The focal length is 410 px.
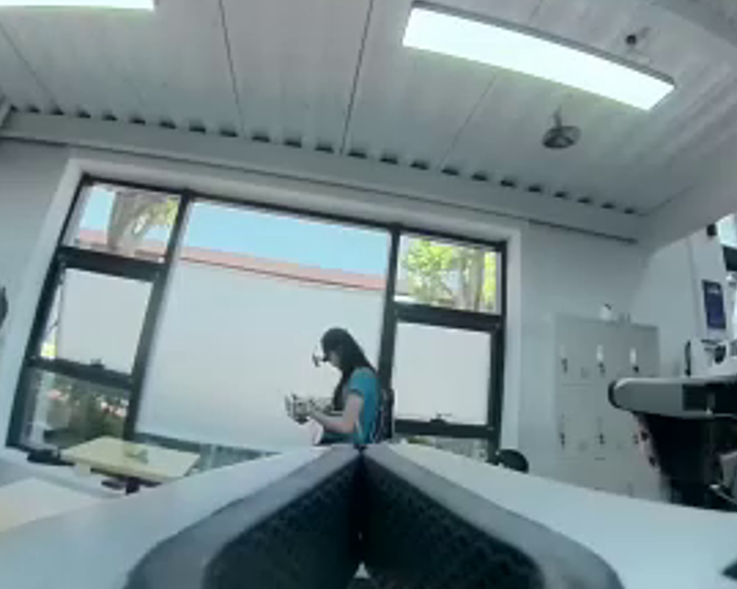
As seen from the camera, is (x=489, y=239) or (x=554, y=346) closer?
(x=554, y=346)

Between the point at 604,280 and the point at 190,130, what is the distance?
3.411m

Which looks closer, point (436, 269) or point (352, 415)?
point (352, 415)

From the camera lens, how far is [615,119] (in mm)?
2093

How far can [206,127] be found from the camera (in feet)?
8.668

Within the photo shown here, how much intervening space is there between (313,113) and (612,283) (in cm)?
267.2

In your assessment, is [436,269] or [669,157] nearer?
[669,157]

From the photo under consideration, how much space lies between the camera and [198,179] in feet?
9.162

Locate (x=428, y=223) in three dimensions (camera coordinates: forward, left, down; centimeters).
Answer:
(316.2, -47.1, -54.9)

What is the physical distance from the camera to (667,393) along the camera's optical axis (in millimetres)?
279

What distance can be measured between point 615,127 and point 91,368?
3.852m

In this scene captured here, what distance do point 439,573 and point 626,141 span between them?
2.894m

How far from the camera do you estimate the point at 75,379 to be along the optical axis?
8.693ft

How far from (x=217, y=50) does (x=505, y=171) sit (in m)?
2.064

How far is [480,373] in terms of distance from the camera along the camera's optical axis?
3.118m

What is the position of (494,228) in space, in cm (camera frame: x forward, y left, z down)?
(311.5, -98.0, -49.8)

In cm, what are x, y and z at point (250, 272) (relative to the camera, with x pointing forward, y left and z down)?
(302.5, 88.1, -15.6)

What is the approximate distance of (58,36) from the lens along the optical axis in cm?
177.4

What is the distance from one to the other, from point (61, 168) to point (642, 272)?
4775 millimetres

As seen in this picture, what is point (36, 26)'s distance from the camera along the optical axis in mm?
1670

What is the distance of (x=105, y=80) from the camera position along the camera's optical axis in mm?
2168
